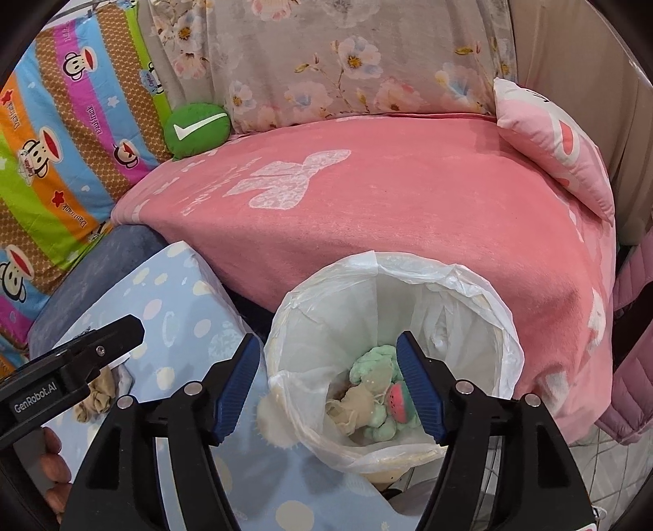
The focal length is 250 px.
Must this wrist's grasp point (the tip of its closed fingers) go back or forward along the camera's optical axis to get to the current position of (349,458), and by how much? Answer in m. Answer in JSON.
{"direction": "forward", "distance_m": 0.028}

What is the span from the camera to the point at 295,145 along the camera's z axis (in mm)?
671

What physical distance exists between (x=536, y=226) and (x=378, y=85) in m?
0.727

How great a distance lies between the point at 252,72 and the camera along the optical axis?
0.766m

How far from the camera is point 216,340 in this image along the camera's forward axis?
0.291 meters

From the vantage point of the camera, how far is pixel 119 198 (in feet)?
2.684

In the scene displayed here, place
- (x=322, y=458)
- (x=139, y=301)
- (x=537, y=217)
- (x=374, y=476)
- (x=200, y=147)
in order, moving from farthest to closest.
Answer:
(x=200, y=147)
(x=139, y=301)
(x=374, y=476)
(x=537, y=217)
(x=322, y=458)

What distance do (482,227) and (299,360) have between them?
284 mm

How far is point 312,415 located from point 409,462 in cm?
10.5

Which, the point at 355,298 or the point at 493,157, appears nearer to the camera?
the point at 355,298

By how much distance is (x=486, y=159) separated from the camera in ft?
1.318

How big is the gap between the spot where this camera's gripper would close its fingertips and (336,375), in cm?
27.7

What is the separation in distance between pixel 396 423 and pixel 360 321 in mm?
176

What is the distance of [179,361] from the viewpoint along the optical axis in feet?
0.900

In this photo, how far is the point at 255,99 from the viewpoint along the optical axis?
0.887 meters

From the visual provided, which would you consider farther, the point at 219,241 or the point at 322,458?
the point at 219,241

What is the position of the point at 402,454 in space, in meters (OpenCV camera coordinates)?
(0.058, 0.140, 0.155)

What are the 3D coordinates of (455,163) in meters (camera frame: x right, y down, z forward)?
(0.245, -0.214, 0.410)

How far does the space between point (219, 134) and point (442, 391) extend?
132.1 cm

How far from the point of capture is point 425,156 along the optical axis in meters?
0.456

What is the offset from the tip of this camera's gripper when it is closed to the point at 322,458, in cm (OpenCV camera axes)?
(-0.6, 11.1, 3.5)

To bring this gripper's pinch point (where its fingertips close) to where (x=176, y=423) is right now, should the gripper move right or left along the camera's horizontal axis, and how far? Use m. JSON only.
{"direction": "left", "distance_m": 0.048}

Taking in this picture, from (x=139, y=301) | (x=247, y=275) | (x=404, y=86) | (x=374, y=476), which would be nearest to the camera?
(x=374, y=476)

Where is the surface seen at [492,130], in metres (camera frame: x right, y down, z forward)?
(0.474, -0.418, 0.528)

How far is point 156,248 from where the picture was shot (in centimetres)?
71.6

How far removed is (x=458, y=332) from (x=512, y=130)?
0.409 m

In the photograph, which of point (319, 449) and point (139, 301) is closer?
point (319, 449)
